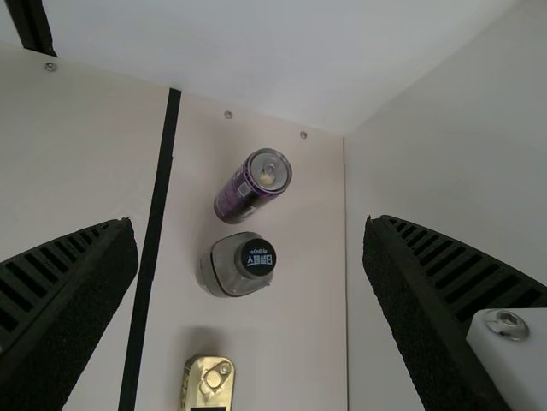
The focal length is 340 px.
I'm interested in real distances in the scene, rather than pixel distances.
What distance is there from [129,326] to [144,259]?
84 millimetres

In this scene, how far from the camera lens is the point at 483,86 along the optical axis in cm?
38.0

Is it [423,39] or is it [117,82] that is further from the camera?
[117,82]

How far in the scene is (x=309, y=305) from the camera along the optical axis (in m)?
0.517

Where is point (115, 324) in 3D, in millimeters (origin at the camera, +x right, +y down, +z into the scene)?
(-193, 145, 407)

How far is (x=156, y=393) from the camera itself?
40.4 centimetres

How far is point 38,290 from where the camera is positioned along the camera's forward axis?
0.077 metres

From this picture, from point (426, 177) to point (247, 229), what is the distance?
261 millimetres

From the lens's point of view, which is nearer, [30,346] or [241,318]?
[30,346]

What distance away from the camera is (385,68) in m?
0.469

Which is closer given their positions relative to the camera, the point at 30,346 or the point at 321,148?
the point at 30,346

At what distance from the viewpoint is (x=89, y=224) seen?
1.396 feet

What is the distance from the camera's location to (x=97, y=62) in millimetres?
477

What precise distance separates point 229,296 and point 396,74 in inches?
15.00

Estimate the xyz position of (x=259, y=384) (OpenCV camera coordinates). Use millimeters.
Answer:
(-20, 245, 454)

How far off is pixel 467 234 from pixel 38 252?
15.59 inches

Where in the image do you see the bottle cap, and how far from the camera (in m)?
(258, 258), 0.330 m

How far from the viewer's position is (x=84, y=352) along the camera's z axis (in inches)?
3.16
